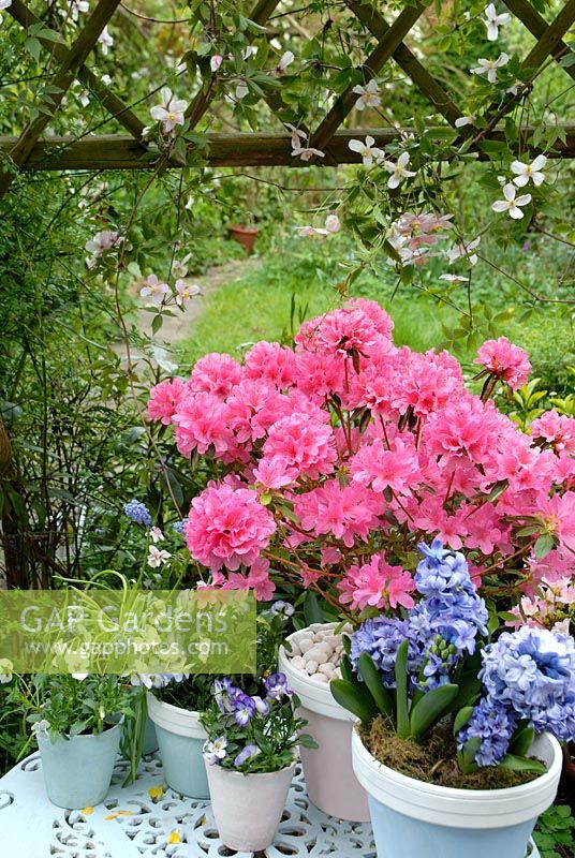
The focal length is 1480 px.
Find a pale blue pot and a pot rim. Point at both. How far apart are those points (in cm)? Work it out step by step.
Pale blue pot: at (180, 748), depth ~ 141.0 cm
Pot rim: at (457, 797), depth ~ 115.1 cm
Gap across the image ~ 23.5 cm
Depth gap = 141.0 - 115.1 = 25.9 cm
Straight-line distance = sqrt(gap across the image**2 + depth gap**2) = sqrt(23.5**2 + 25.9**2) = 35.0 cm
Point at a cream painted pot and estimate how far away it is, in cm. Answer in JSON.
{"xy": [328, 739], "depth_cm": 137.3}
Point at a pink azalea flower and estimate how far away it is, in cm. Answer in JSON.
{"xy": [227, 528], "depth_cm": 128.2}
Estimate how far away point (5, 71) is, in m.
1.74
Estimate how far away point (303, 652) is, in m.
1.44
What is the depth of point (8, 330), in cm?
180.9
